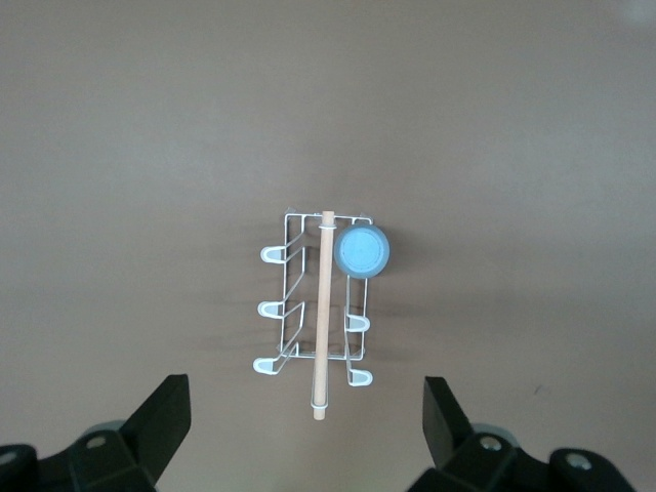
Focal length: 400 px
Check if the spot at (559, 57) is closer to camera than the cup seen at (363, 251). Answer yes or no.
No
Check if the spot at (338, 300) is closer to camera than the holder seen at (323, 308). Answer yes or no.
No
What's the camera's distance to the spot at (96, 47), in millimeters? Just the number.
588
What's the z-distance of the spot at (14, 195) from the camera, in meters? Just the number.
0.616
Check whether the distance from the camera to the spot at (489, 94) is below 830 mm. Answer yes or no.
Yes
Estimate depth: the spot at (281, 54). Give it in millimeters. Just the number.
589
